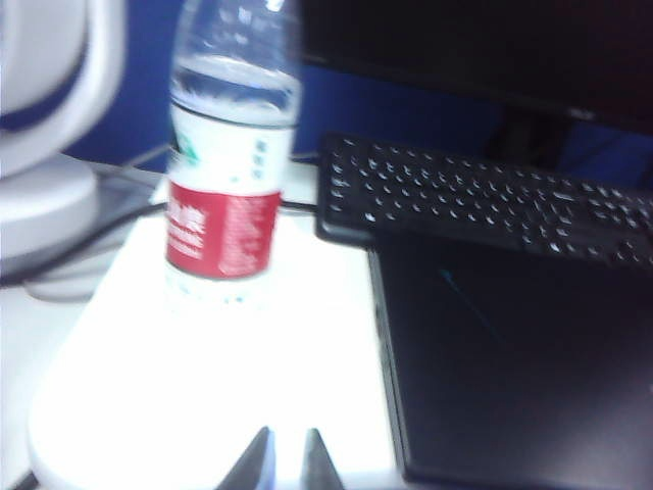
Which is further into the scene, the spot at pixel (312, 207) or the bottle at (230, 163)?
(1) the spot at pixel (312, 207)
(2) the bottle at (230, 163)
(1)
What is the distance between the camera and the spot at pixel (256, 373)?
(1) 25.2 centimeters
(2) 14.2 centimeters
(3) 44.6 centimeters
(1)
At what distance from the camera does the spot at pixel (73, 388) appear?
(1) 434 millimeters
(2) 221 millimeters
(2)
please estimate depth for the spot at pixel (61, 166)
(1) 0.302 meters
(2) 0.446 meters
(2)
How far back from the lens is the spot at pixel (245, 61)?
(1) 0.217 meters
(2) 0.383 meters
(1)
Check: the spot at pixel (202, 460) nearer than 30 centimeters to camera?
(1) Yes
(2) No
(1)
